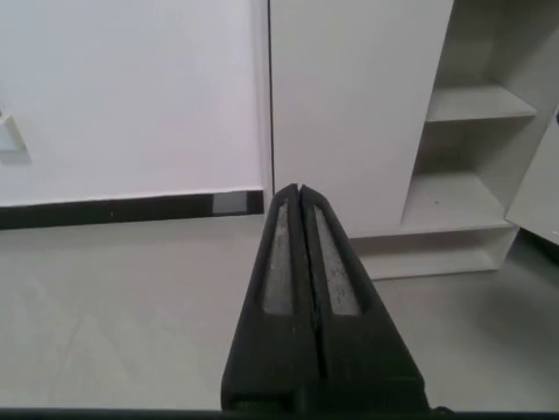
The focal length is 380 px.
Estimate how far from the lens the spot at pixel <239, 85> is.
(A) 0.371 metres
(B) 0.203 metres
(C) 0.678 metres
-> (C) 0.678 metres
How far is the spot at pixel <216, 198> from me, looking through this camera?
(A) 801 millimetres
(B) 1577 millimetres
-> (A) 801 millimetres
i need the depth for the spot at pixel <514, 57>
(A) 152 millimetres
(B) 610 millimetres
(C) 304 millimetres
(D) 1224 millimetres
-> (B) 610 millimetres
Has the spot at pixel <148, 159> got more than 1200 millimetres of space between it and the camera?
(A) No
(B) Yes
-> (A) No
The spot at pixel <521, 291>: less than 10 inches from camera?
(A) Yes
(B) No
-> (B) No
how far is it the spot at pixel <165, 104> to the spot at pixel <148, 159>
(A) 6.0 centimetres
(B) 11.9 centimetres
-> (B) 11.9 centimetres
